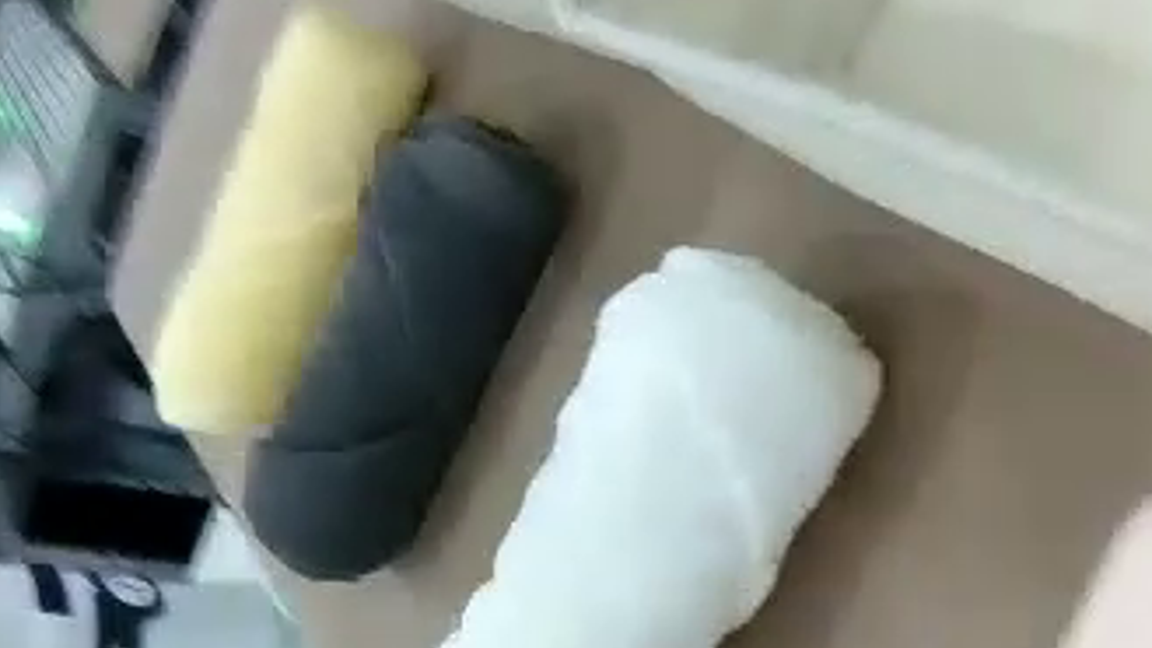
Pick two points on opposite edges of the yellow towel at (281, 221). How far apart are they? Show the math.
Real size ~ 22.3 cm
Opposite edges: (190, 427), (366, 30)
Size in pixels = sqrt((366 - 190)**2 + (427 - 30)**2) = 434 px
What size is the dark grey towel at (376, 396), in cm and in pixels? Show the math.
Real size ~ 20.5 cm
Opposite edges: (297, 568), (500, 133)
Size in pixels = sqrt((500 - 297)**2 + (568 - 133)**2) = 480 px
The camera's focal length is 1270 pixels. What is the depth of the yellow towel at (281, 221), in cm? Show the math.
Depth = focal length * real size / size in pixels = 1270 * 22.3 / 434 = 65.3 cm
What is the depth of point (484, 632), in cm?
39.7
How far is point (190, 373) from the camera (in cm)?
64.0
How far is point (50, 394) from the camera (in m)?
1.90
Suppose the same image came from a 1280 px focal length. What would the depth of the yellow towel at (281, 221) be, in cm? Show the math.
Depth = focal length * real size / size in pixels = 1280 * 22.3 / 434 = 65.8 cm
